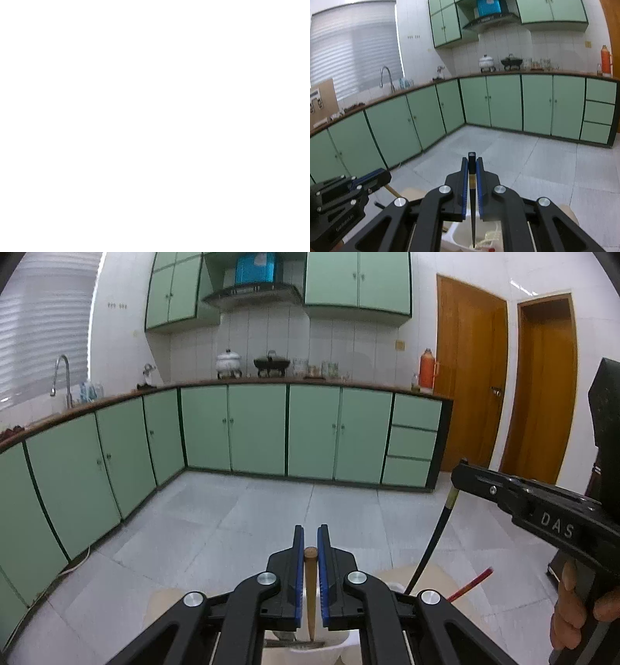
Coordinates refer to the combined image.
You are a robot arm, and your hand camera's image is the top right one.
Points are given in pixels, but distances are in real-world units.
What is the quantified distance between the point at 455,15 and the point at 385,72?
1313 mm

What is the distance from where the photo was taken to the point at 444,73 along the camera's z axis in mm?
2452

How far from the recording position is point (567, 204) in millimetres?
685

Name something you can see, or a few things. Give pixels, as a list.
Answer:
- black chopstick (472, 207)

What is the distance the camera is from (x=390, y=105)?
131.2 cm

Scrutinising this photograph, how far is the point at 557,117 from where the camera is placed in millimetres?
1322

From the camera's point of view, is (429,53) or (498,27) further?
(429,53)

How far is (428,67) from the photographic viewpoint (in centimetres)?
219.5

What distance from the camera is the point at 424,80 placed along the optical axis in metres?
2.176

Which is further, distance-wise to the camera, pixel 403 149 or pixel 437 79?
pixel 437 79

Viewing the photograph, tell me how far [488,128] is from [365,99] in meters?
1.760

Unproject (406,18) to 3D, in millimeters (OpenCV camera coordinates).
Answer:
(-963, -1711, 1659)

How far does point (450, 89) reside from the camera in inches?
76.48

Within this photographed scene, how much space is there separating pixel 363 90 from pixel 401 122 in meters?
0.779

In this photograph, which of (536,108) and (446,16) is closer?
(536,108)

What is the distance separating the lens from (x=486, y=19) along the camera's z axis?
1424mm

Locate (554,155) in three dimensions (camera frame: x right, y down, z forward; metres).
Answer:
(0.887, 0.292, 1.206)

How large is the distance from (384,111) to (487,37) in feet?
6.092
